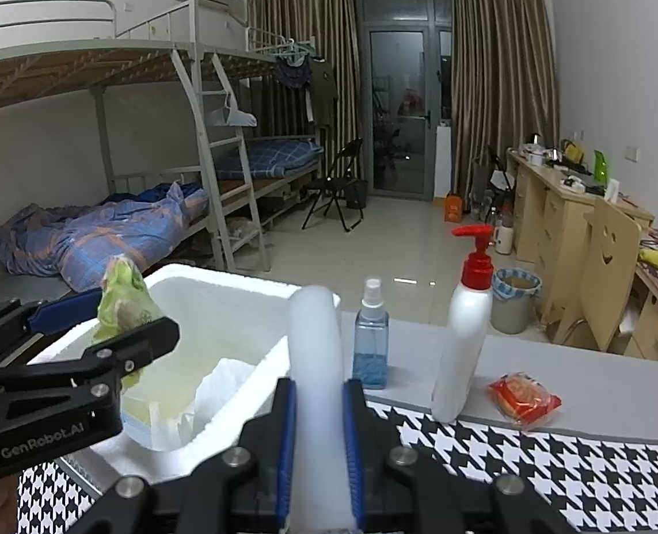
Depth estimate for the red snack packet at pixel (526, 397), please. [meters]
0.315
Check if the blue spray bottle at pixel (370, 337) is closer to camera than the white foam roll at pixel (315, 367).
No.
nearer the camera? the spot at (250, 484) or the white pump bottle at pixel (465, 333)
spot at (250, 484)
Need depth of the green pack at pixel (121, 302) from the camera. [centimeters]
14.3
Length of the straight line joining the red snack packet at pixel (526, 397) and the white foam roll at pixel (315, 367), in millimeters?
304
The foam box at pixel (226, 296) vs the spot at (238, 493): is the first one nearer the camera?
No.
